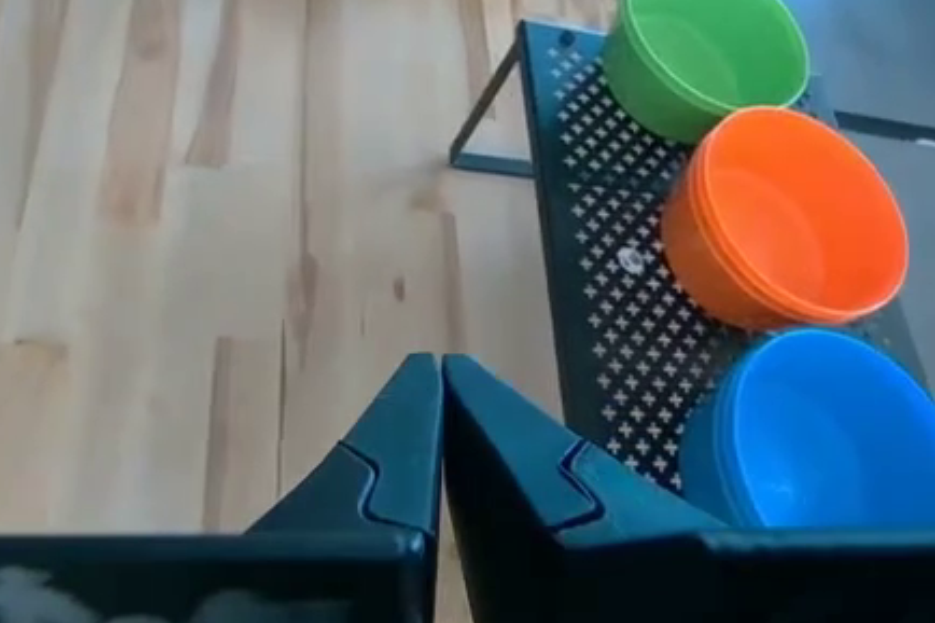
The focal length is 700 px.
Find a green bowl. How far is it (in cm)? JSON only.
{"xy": [705, 50], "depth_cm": 44.5}
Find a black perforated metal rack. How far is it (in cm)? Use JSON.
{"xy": [643, 352], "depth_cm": 36.2}
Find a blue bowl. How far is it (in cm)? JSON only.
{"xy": [819, 447], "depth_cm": 35.0}
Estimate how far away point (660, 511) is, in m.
0.06
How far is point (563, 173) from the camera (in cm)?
39.7
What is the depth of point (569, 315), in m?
0.36
